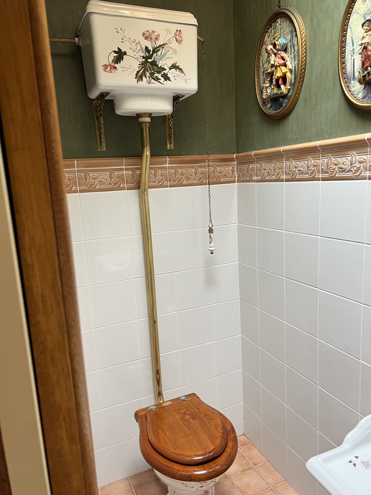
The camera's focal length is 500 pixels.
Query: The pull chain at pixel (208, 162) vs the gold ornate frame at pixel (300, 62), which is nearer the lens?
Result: gold ornate frame
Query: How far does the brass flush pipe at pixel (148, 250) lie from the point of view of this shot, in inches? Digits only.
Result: 79.0
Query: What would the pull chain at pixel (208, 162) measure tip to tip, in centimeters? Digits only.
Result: 87.9
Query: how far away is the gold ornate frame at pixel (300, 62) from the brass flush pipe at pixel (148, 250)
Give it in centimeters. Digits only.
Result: 88.9
